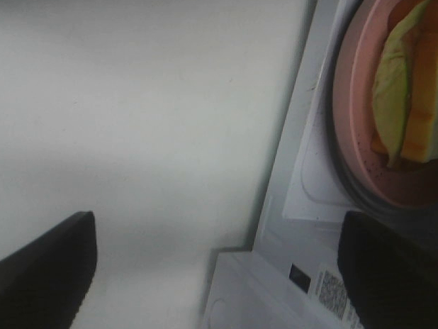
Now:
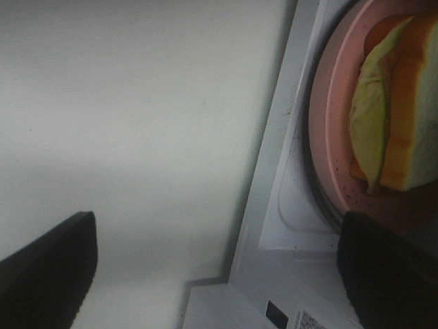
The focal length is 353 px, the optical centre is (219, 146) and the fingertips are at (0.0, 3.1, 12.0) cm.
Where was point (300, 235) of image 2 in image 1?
[321, 206]
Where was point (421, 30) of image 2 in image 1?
out of view
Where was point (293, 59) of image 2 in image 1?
[317, 36]
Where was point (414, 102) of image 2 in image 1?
[435, 75]
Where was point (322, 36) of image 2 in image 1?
[347, 13]
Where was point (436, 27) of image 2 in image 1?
out of view
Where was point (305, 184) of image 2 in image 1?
[327, 158]
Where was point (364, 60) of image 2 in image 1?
[387, 36]
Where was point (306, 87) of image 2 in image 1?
[330, 64]
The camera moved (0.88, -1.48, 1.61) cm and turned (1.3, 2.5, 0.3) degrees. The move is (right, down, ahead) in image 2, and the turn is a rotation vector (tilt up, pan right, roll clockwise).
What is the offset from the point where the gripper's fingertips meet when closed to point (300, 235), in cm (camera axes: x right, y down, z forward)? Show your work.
Match in image 1: (321, 206)
Lens distortion: small
Without the rotation = (321, 206) rotated by (-1.3, -2.5, -0.3) degrees = (305, 213)
Parallax in y = 213 − 235 = -22 px
Pixels from centre = 213 − 146 = 67 px
Depth = (focal length × move down − pixels from centre × move ahead) ÷ parallax = (353 × (-1.48) − 67 × 1.61) ÷ (-22) = (-522.44 − 107.87) ÷ (-22) = -630.31 ÷ (-22) = 28.7 cm
Right of the camera = (x − centre x) × depth ÷ focal length = (300 − 219) × 28.7 ÷ 353 = 6.6 cm
Down from the camera = (y − centre y) × depth ÷ focal length = (235 − 146) × 28.7 ÷ 353 = 7.2 cm
From the fingertips = (right, down, depth) − fingertips = (6.6, 7.2, 28.7) − (0.0, 3.1, 12.0) = (6.6, 4.1, 16.7) cm
Between the fingers? no
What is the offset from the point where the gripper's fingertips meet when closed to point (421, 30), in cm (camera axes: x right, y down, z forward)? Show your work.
Match in image 1: out of view, so can't triangulate
Depth ≈ 25.4 cm
Right of the camera ≈ 14.3 cm
Down from the camera ≈ -8.3 cm
From the fingertips = (right, down, depth) − fingertips = (14.3, -8.3, 25.4) − (0.0, 3.1, 12.0) = (14.3, -11.4, 13.4) cm
Between the fingers? no
